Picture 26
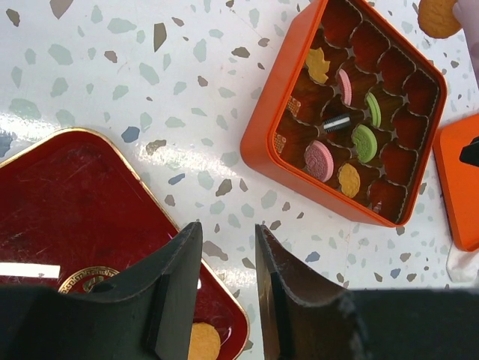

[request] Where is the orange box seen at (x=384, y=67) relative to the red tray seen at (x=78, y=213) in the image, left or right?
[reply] Right
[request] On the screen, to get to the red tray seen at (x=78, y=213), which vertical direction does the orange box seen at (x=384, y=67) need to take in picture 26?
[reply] Down
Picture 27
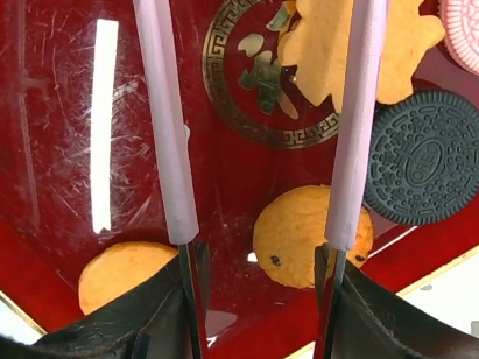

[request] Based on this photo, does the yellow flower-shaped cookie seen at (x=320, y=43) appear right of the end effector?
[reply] Yep
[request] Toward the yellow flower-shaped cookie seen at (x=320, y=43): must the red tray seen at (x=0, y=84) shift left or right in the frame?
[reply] Right
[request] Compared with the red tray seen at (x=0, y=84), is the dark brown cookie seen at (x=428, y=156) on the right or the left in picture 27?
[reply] Right
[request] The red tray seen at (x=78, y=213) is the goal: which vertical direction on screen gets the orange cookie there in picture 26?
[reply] Down
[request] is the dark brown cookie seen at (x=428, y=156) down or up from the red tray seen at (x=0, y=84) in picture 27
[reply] Down
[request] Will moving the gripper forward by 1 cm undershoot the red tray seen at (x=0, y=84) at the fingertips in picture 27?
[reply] Yep
